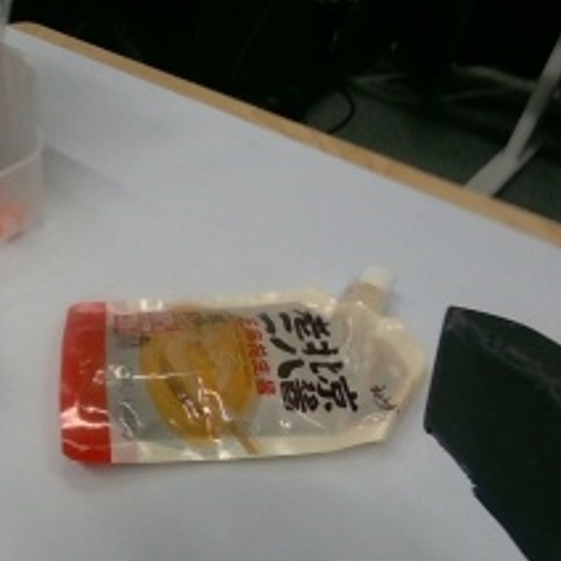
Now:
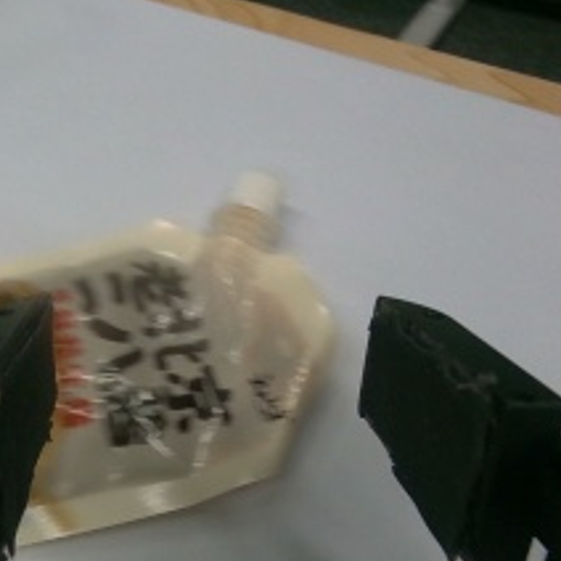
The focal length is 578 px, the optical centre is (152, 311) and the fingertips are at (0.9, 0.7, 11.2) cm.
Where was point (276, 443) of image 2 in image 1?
[387, 422]
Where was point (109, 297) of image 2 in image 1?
[283, 327]
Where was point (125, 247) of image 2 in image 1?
[288, 300]
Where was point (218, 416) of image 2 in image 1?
[348, 406]
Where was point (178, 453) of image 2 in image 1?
[324, 421]
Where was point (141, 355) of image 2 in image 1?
[302, 363]
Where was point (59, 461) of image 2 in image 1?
[254, 413]
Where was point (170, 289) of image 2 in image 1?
[319, 329]
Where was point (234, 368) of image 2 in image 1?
[359, 379]
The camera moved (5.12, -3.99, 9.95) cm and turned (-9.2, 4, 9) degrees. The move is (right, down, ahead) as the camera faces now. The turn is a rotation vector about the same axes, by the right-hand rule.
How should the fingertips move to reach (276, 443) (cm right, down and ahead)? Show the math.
Match in image 1: (387, 422)
Lens distortion: small
Without the rotation = (387, 422) rotated by (9.2, -4, -9) degrees = (345, 293)
Shift in y = 293 - 443 = -150 px
Pixels from centre = 293 - 311 = -18 px
Depth = (focal length · move down - pixels from centre · move ahead) / shift = (578 · (-3.99) - (-18) · 9.95) / (-150) = (-2306.22 - (-179.1)) / (-150) = -2127.12 / (-150) = 14.2 cm
Right of the camera = (x - centre x) · depth / focal length = (276 - 152) · 14.2 / 578 = 3.0 cm
Down from the camera = (y - centre y) · depth / focal length = (443 - 311) · 14.2 / 578 = 3.2 cm
From the fingertips = (right, down, depth) - fingertips = (3.0, 3.2, 14.2) - (0.9, 0.7, 11.2) = (2.1, 2.5, 3.0) cm
Between the fingers? no
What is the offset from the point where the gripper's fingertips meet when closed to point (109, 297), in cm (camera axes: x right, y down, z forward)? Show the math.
Match in image 1: (283, 327)
Lens distortion: small
Without the rotation = (283, 327) rotated by (9.2, -4, -9) degrees = (236, 217)
Shift in x = 236 - 109 = 127 px
Pixels from centre = 236 - 152 = 84 px
Depth = (focal length · move right - pixels from centre · move ahead) / shift = (578 · 5.12 - 84 · 9.95) / 127 = (2959.36 - 835.8) / 127 = 2123.56 / 127 = 16.7 cm
Right of the camera = (x - centre x) · depth / focal length = (109 - 152) · 16.7 / 578 = -1.2 cm
Down from the camera = (y - centre y) · depth / focal length = (297 - 311) · 16.7 / 578 = -0.4 cm
From the fingertips = (right, down, depth) - fingertips = (-1.2, -0.4, 16.7) - (0.9, 0.7, 11.2) = (-2.1, -1.1, 5.5) cm
Between the fingers? no
